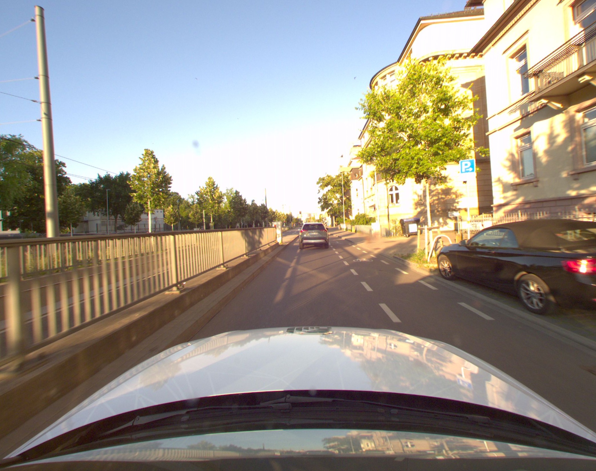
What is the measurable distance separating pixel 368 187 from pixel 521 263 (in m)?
42.5

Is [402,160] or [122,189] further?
[122,189]

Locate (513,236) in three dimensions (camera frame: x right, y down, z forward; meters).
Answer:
(3.81, 0.02, 4.80)

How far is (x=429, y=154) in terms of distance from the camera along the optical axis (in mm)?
9427

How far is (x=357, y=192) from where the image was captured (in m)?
53.5

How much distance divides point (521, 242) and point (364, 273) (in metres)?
4.37

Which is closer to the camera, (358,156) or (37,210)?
(358,156)

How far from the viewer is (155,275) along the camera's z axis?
13.7ft

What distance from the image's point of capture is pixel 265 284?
7295mm

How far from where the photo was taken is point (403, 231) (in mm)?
21767

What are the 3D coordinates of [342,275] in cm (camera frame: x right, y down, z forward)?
(136, 118, 844)

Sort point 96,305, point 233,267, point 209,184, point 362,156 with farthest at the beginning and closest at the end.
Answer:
1. point 209,184
2. point 362,156
3. point 233,267
4. point 96,305

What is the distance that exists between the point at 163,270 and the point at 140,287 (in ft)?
2.13

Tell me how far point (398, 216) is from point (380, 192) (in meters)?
3.33

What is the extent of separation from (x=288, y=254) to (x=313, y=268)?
17.7 ft

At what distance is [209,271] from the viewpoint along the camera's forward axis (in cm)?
618

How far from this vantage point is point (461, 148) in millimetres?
10130

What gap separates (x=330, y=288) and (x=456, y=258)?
3029 mm

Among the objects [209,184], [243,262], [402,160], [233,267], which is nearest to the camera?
[233,267]

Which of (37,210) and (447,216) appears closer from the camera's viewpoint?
(447,216)

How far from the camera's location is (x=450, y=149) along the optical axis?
9997 mm

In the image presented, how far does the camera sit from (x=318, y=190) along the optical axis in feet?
211

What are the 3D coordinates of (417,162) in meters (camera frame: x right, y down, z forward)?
(3.89, -2.35, 8.80)
